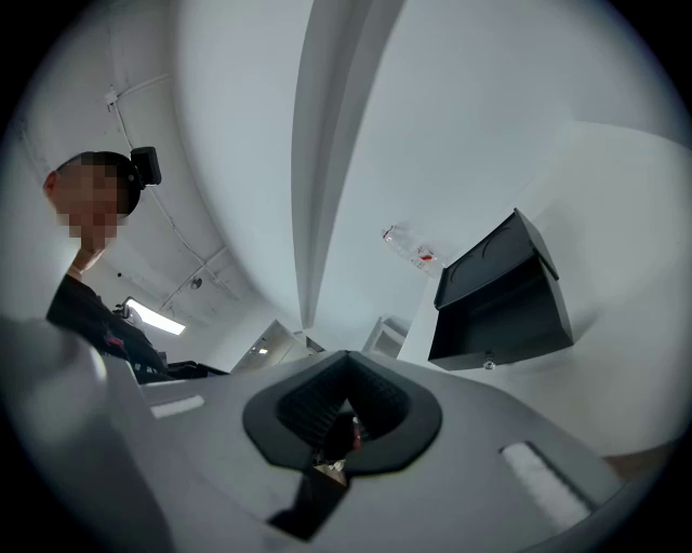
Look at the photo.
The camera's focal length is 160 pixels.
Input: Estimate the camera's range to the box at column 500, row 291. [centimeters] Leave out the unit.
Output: 23.3
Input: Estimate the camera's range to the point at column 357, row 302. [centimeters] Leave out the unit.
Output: 129.3
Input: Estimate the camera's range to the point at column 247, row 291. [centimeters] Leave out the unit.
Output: 283.2
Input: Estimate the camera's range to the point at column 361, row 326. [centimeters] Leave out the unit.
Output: 159.5
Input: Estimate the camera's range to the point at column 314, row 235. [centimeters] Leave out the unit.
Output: 100.2
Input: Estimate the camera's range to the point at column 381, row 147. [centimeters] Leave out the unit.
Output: 47.3
